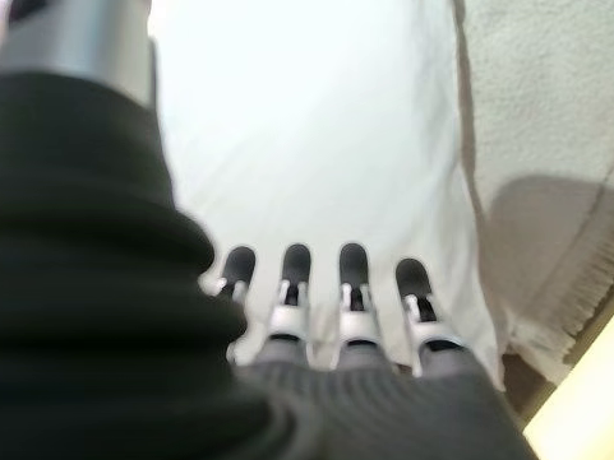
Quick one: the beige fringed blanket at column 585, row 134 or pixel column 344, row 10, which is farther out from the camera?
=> pixel column 344, row 10
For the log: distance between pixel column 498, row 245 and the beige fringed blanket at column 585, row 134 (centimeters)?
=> 14.1
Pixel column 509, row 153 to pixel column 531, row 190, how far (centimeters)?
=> 4.5
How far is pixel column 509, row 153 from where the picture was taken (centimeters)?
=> 41.5
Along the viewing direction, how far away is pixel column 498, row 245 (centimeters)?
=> 41.6
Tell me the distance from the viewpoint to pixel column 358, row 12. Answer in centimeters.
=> 46.0
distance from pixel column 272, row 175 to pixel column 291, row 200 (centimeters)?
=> 5.3
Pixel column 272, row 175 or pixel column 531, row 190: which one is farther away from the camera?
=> pixel column 272, row 175
